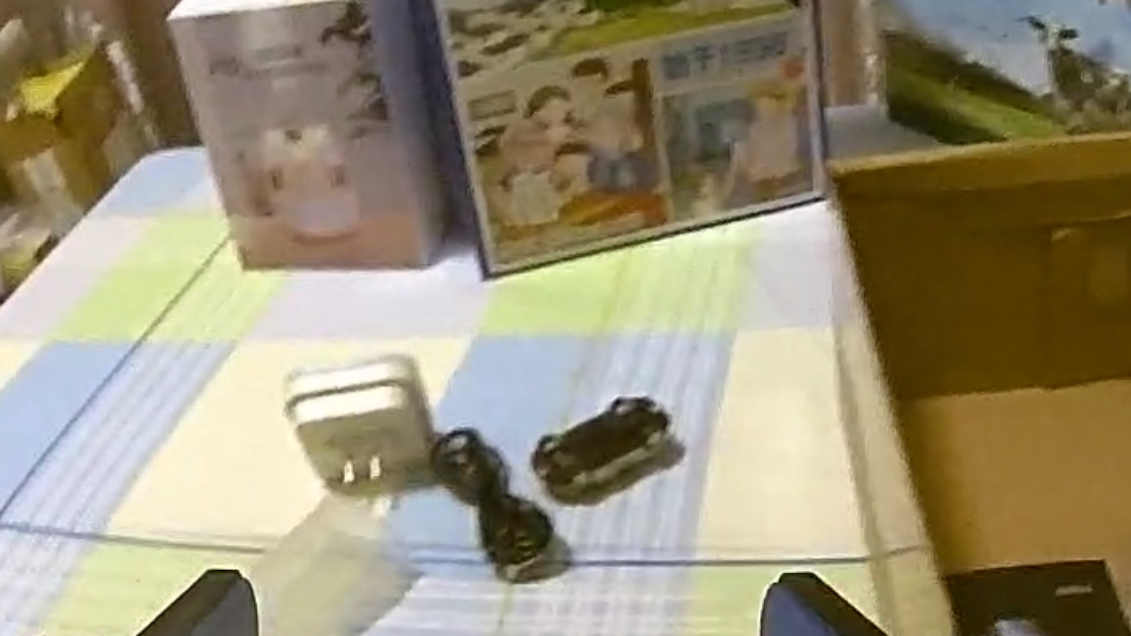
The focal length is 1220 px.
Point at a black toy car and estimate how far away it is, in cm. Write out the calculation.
Position in the image: (623, 439)
Opposite edges: (543, 484), (668, 417)
Apparent size = √((668 - 543)² + (484 - 417)²) = 142 px
Physical size ≈ 6.5 cm
Distance = focal length × physical size / apparent size = 1220 × 6.5 / 142 = 55.8 cm
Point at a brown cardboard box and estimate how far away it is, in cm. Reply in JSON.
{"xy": [1018, 277], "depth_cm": 51.1}
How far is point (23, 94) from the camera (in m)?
1.319
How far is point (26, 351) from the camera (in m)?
0.740
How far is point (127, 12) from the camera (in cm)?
186.1
